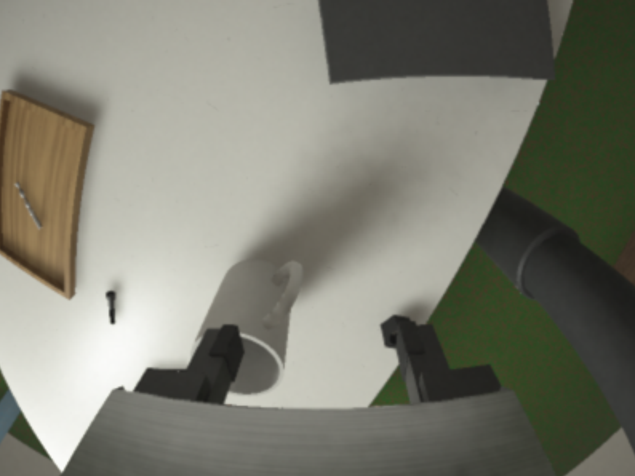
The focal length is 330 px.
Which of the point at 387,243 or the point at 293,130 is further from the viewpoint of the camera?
the point at 387,243

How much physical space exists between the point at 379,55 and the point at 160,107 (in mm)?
180

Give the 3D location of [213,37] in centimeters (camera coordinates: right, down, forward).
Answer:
(-8.4, -15.9, 21.6)

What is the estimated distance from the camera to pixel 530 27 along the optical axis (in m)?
0.176

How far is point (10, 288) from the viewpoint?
323mm

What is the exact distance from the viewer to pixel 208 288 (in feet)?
1.020

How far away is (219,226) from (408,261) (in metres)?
0.176

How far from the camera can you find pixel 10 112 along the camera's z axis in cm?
22.5

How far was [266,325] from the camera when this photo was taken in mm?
219

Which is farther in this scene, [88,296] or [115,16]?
[88,296]

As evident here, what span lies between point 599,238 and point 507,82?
157.0 cm

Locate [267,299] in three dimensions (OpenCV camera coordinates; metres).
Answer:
(-0.039, 0.048, 0.250)

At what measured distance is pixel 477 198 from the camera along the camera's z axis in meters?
0.270

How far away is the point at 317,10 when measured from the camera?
0.208 metres

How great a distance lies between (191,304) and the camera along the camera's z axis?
32.0cm

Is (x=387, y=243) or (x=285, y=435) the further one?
(x=387, y=243)

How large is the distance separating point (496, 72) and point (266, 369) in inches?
11.67
